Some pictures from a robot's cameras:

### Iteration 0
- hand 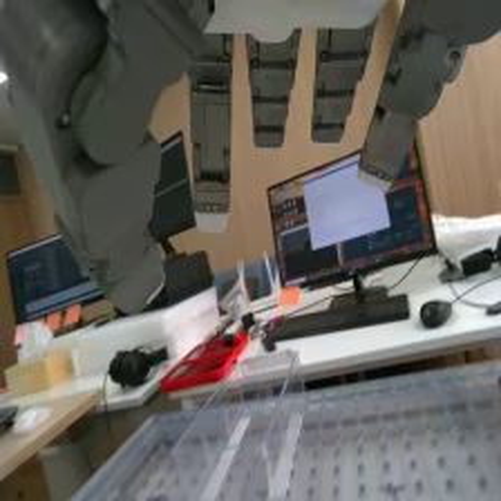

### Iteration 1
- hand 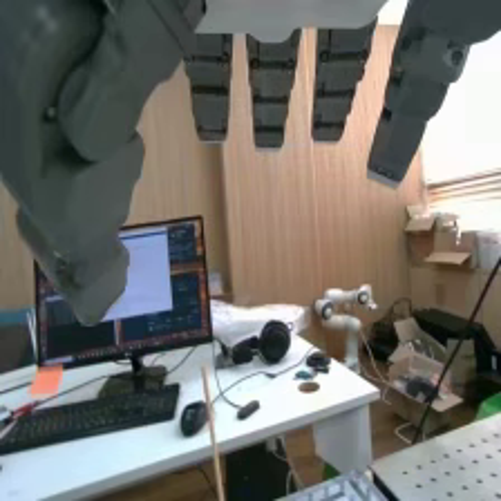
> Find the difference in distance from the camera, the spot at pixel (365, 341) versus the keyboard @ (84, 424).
by 2.18 meters
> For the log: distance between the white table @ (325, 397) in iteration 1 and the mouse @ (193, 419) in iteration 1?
Approximately 0.33 meters.
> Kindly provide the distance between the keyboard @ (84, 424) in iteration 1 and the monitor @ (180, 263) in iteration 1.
~0.43 meters
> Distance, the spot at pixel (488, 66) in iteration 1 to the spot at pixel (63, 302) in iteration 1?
Somewhere around 3.37 meters.
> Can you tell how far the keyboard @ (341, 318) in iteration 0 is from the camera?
About 0.93 meters.
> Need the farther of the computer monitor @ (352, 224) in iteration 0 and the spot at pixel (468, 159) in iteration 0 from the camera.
My answer is the spot at pixel (468, 159) in iteration 0.
